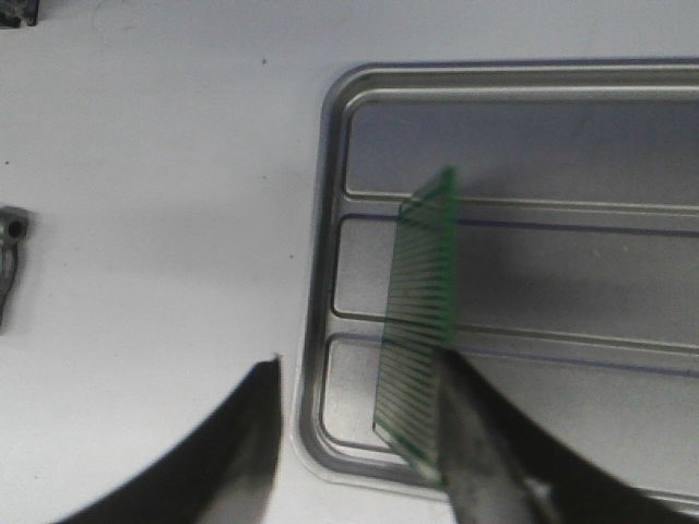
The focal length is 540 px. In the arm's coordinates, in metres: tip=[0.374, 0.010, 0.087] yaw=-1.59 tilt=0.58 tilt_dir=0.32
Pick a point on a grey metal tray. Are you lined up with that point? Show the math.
Grey metal tray: pixel (576, 155)
Going straight down, the gripper lands at: (406, 377)
Offset right in the image ≈ 0.063 m
Offset up in the image ≈ 0.074 m
Image right, in the arm's axes = (cos(yaw), sin(yaw)) = (cos(-1.59), sin(-1.59)) = (-0.019, -1.000)
Image up, in the arm's axes = (-sin(yaw), cos(yaw)) = (1.000, -0.019)
Move = offset right × image right + offset up × image up = 0.063 × (-0.019, -1.000) + 0.074 × (1.000, -0.019) = (0.073, -0.064) m
Target = tip + move = (0.374, 0.010) + (0.073, -0.064) = (0.447, -0.054) m
Length of the move = √(0.073² + (-0.064)²) = 0.097 m
Lined up (within 0.02 m)? 0.097 ≥ 0.02, so no
